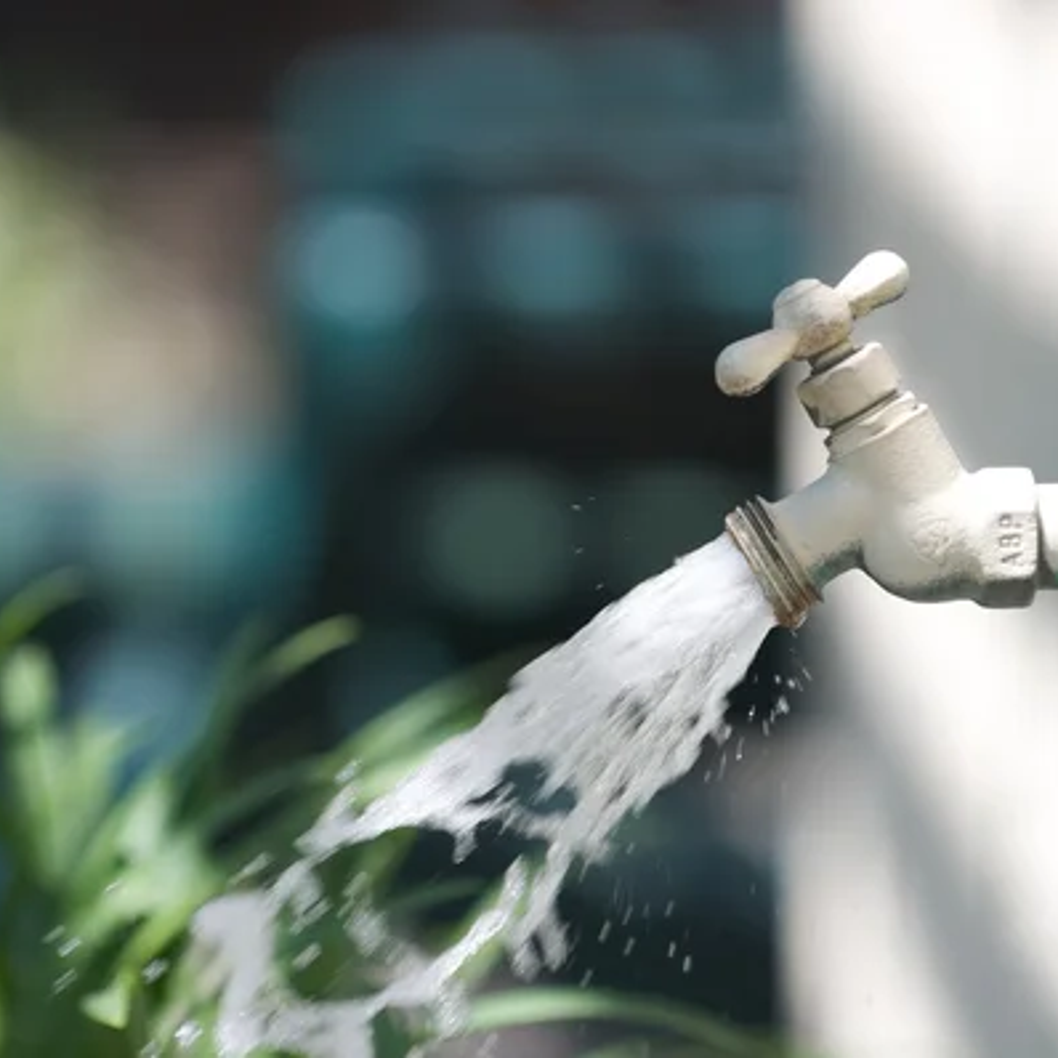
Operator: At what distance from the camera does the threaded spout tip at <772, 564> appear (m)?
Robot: Around 0.792 m
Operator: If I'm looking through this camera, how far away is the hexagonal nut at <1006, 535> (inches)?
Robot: Around 31.4 in
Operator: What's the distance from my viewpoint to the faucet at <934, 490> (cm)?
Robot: Around 79.7 cm
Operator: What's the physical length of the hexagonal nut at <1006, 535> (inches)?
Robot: Around 1.2 in
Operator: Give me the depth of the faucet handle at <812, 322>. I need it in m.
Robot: Around 0.780 m
